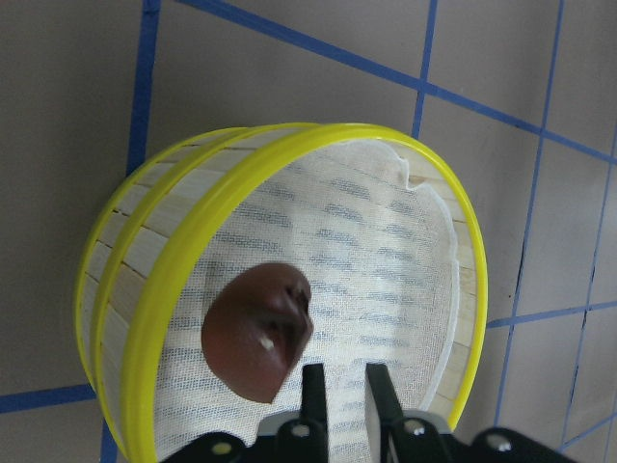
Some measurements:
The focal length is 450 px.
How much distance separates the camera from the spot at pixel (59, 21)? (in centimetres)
approximately 22.9 centimetres

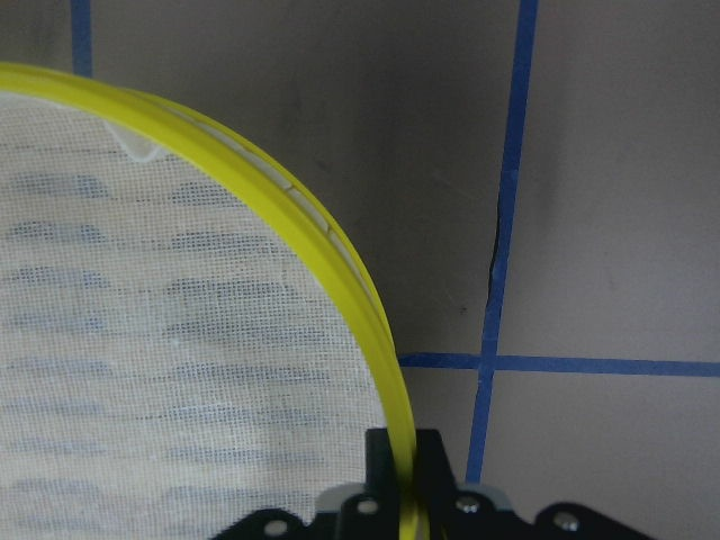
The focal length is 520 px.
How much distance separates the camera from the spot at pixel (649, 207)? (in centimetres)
approximately 31.0 centimetres

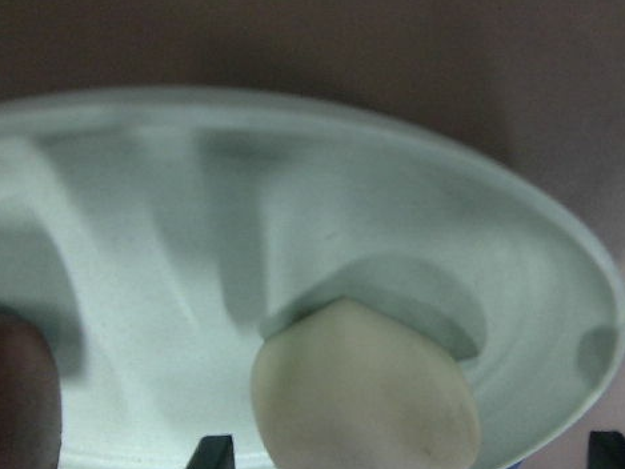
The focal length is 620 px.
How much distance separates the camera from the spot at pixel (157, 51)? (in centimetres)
approximately 10.1 centimetres

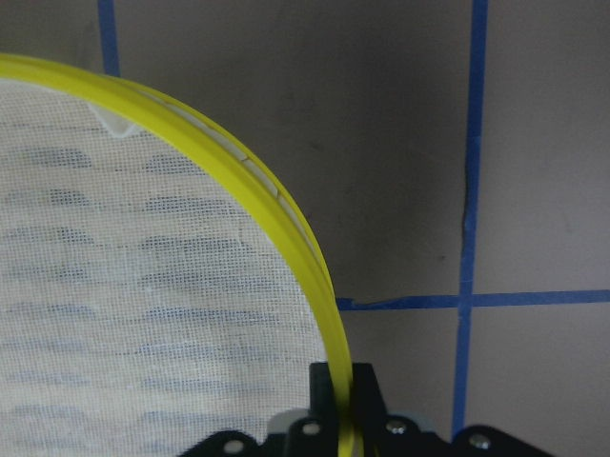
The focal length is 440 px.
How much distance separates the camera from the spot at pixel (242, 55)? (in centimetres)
approximately 28.1 centimetres

